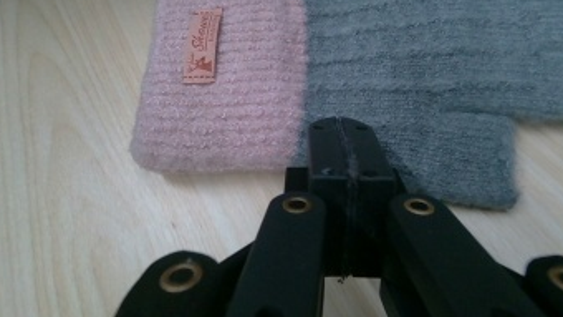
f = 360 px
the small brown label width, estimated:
1.1cm.
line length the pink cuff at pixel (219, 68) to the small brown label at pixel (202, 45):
1.2cm.
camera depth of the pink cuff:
12.5cm.
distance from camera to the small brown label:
12.9cm.
